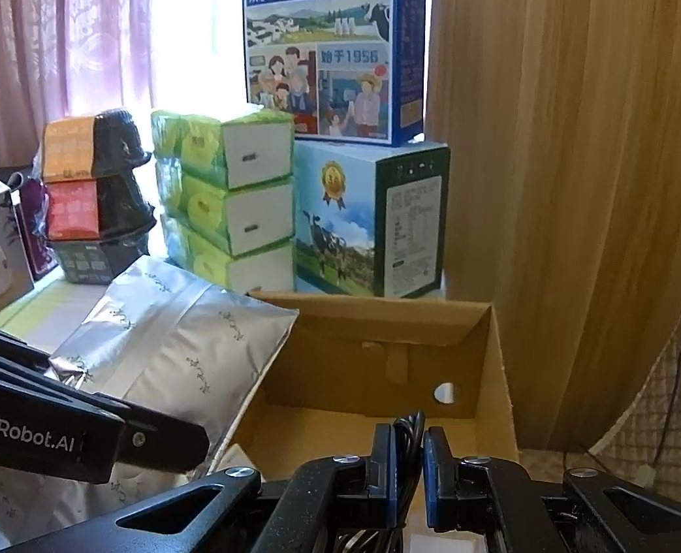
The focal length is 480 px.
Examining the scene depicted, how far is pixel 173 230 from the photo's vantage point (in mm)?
733

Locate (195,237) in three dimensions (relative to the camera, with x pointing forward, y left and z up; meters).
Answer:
(0.664, 0.203, 0.056)

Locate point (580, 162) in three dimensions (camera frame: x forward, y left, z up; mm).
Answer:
(653, -350, 178)

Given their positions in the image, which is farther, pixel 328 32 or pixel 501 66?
pixel 501 66

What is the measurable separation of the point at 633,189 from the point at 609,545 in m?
0.753

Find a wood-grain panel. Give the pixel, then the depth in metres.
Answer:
(572, 130), 0.634 metres

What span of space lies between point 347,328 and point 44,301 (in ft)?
1.856

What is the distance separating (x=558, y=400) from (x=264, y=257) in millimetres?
627

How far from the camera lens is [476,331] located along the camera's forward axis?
394mm

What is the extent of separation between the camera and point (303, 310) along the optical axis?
16.33 inches

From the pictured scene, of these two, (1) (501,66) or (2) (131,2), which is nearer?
(1) (501,66)

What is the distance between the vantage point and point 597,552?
0.194ft

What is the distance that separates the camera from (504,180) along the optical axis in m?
0.685

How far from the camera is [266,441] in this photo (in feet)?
1.421

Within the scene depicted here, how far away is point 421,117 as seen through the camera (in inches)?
24.31

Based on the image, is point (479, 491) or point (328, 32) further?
point (328, 32)

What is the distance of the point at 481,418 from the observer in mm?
404

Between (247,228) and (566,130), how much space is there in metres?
0.465
